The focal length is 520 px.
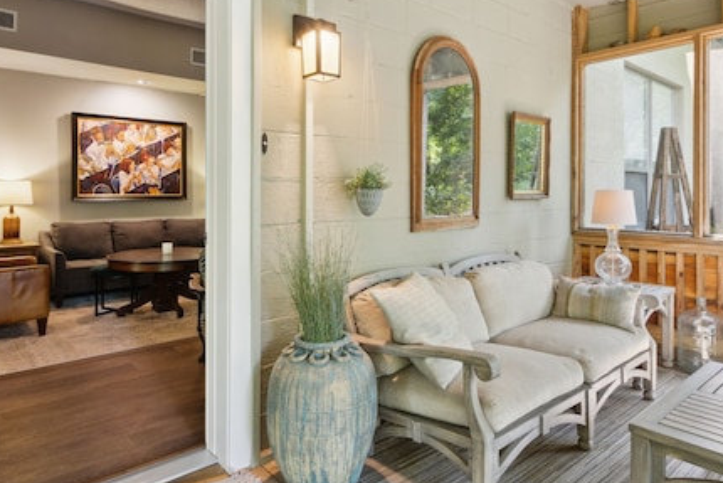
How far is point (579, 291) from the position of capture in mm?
3423

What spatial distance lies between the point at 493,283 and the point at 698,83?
2509 millimetres

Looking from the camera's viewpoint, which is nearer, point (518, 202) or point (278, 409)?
point (278, 409)

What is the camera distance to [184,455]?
2683 mm

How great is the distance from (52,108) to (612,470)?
6877 millimetres

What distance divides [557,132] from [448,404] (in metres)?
3.11

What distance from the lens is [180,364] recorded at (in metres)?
4.01

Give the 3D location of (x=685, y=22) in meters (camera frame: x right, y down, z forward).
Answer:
(2.66, -1.80, 4.06)

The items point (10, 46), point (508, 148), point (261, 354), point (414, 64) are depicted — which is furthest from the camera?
point (10, 46)

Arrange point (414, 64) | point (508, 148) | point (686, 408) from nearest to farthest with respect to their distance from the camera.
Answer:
point (686, 408) < point (414, 64) < point (508, 148)

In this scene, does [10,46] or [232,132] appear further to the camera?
[10,46]

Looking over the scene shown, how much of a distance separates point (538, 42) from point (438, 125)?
1582mm

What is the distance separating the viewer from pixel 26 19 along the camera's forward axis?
5.06 m

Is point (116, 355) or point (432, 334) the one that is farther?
point (116, 355)

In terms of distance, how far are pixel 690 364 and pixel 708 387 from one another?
1711mm

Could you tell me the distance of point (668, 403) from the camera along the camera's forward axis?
2.18m

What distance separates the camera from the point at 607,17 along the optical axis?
14.8ft

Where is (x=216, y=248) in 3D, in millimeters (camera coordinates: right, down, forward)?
(-690, 25, 2538)

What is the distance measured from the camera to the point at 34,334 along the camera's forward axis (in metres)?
4.85

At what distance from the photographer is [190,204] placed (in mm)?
7569

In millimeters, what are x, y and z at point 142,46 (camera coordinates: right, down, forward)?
(-2500, -2240, 5927)

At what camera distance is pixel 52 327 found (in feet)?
16.7

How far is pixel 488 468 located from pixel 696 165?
327 centimetres
